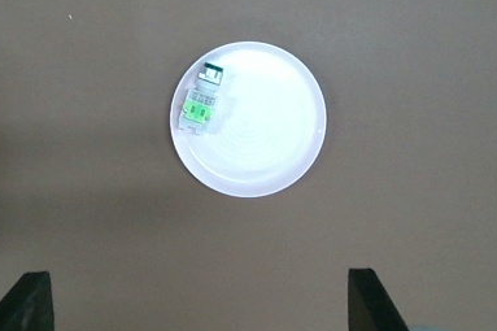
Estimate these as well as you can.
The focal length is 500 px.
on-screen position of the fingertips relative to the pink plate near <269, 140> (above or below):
below
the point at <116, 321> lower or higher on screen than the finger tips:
lower
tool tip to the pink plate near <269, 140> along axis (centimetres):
44.2
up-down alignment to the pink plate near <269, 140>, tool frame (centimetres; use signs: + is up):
-4.5
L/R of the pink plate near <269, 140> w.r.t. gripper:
right
